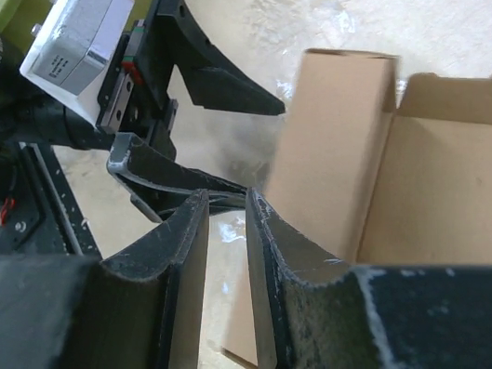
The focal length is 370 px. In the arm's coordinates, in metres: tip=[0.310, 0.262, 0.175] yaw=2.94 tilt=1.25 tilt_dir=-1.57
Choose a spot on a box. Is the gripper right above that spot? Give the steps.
Box: at (412, 183)
Spot straight below the gripper: (334, 229)
Offset right in the picture: about 0.058 m
Offset up in the picture: about 0.028 m
Picture right, in the arm's axes = (cos(yaw), sin(yaw)) = (cos(2.94), sin(2.94)) = (-0.980, 0.200)
Picture up, in the arm's axes = (-sin(yaw), cos(yaw)) = (-0.200, -0.980)
Move = offset right * picture right + offset up * picture up = 0.058 * (-0.980, 0.200) + 0.028 * (-0.200, -0.980) = (-0.062, -0.016) m
Goal = tip + move = (0.310, 0.262) + (-0.062, -0.016) = (0.248, 0.246) m
Distance to move = sqrt((-0.062)^2 + (-0.016)^2) = 0.064 m
Lined up (within 0.02 m)? 0.064 >= 0.02, so no
